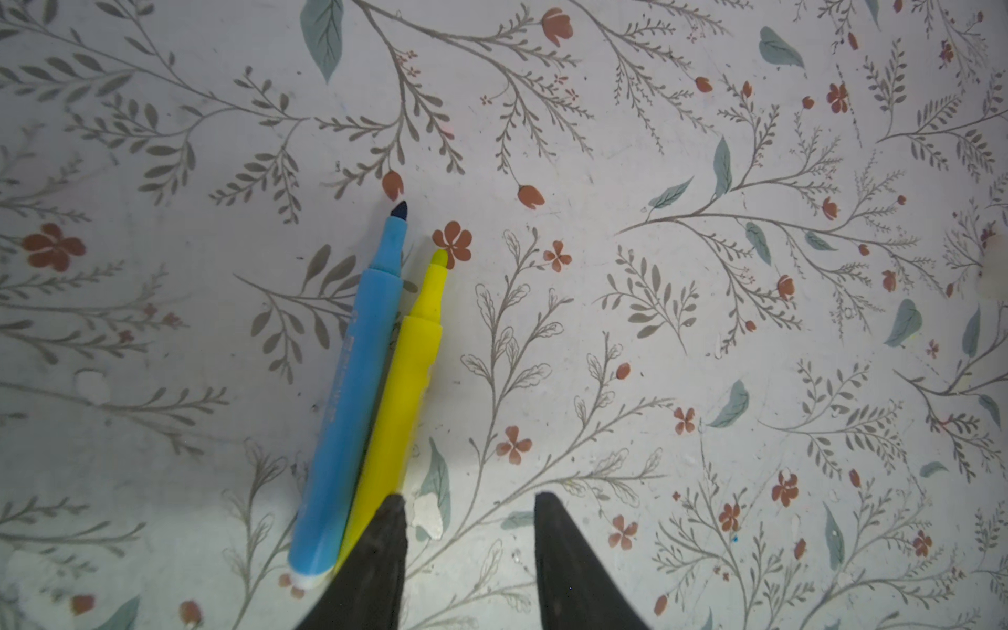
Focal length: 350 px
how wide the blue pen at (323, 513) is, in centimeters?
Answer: 1.5
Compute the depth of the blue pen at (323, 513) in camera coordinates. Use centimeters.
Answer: 11.3
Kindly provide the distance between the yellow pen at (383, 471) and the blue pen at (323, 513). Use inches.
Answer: 0.8
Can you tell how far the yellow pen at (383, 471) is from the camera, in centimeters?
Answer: 11.7
